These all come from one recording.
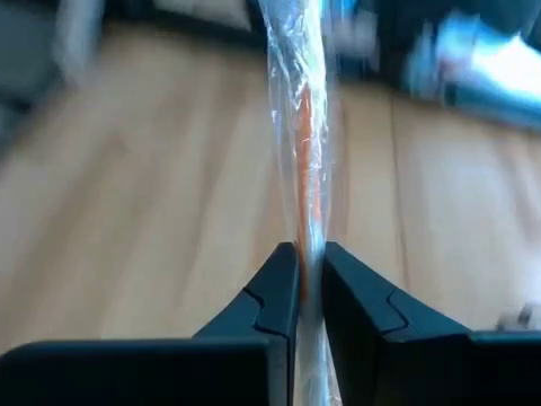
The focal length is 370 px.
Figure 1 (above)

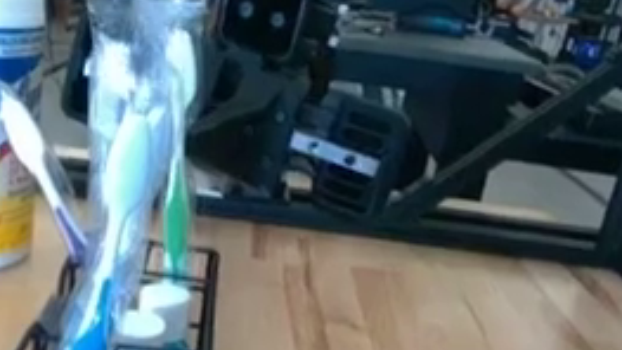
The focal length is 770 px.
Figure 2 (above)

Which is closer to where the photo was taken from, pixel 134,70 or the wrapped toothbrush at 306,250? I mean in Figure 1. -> The closer one is the wrapped toothbrush at 306,250.
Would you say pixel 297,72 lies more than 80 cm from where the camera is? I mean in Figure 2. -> No
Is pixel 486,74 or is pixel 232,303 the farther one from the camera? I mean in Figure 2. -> Pixel 486,74 is further away.
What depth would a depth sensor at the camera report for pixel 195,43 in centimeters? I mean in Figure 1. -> The camera is 44 cm from pixel 195,43.
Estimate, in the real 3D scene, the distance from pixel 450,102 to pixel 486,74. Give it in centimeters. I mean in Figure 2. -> Straight line: 6 cm.
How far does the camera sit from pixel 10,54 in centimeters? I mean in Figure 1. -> That's 38 cm.
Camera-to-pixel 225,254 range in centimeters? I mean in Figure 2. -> 62 cm, roughly.
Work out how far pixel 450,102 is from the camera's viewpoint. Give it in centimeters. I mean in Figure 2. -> It's 106 cm away.
